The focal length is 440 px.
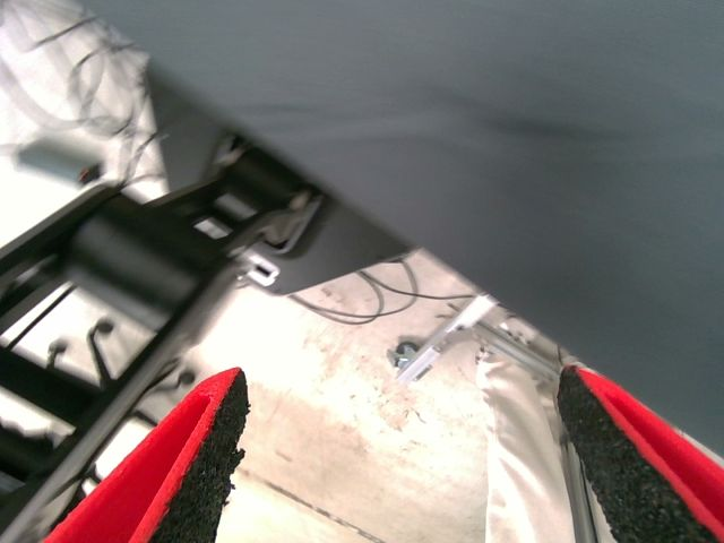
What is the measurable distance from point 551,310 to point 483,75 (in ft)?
0.365

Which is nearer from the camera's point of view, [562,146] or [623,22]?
[623,22]

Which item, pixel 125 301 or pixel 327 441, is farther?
pixel 327 441

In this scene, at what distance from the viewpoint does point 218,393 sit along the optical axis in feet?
0.275

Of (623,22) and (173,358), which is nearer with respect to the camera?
(623,22)

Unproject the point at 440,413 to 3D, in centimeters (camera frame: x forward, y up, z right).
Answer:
(198.1, -60.4, 35.2)

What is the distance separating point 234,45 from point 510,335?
1.458 meters

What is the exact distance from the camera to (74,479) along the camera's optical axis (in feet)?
1.172

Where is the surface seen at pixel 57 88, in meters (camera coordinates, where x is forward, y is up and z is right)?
(1.426, 0.638, -1.016)

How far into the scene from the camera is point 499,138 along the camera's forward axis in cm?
16.7

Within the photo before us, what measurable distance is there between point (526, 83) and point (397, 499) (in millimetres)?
2701

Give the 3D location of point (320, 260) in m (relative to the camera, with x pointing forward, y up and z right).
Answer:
(1.033, 0.047, -0.100)

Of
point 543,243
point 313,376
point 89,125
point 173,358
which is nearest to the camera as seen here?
point 543,243

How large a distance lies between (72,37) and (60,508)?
1.469 metres

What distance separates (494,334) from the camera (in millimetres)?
1474

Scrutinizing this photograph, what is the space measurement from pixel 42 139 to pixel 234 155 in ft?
3.689

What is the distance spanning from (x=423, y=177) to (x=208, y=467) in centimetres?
14.3

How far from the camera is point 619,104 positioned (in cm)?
15.1

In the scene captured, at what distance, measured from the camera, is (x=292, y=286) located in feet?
3.660

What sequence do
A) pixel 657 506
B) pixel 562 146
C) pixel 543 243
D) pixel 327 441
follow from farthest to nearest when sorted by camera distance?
pixel 327 441, pixel 543 243, pixel 562 146, pixel 657 506

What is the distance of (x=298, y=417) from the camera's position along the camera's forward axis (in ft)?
7.446

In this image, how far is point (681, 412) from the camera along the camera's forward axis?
0.725ft

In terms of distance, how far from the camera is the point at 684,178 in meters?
0.159
